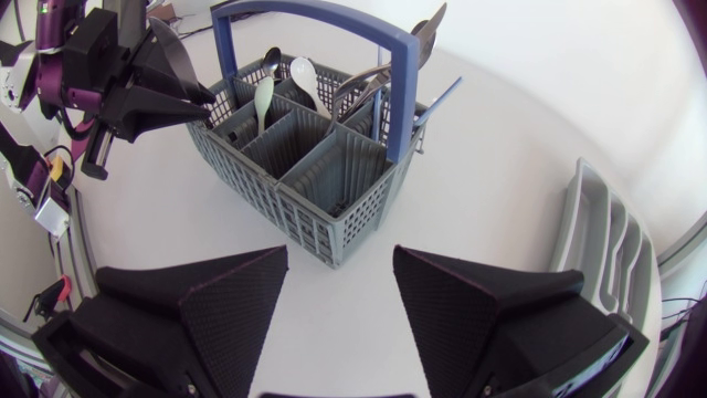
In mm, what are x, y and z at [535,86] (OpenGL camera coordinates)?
(501, 260, -476)

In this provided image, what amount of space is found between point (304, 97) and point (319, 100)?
0.064ft

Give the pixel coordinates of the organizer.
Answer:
(602, 243)

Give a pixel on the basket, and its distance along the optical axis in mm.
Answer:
[319, 189], 222 mm

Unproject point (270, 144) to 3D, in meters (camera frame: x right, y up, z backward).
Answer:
(-0.067, 0.039, -0.221)

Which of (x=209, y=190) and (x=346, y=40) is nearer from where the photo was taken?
(x=209, y=190)

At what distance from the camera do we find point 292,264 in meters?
0.254

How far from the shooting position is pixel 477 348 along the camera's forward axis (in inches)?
1.92

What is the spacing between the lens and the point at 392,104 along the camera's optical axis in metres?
0.147

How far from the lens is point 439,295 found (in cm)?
7.2

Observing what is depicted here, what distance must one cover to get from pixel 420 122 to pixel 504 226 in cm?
19.9

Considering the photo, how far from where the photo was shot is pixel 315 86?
0.894 ft

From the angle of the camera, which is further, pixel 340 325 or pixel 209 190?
pixel 209 190

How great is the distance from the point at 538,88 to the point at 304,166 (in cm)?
65.2

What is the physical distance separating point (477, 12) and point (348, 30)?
0.582 meters

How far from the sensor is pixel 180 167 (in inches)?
12.93

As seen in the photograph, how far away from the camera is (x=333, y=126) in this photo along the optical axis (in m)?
0.206

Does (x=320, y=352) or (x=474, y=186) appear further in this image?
(x=474, y=186)

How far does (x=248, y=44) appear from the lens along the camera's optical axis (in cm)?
59.3
